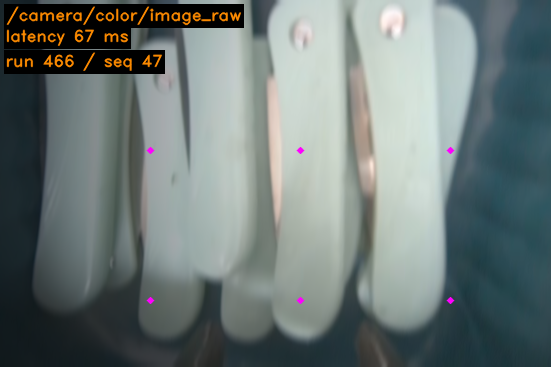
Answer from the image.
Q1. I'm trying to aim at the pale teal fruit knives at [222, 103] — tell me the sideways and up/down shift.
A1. 20 millimetres to the left, 60 millimetres up.

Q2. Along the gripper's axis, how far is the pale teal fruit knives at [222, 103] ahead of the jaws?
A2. 23 millimetres.

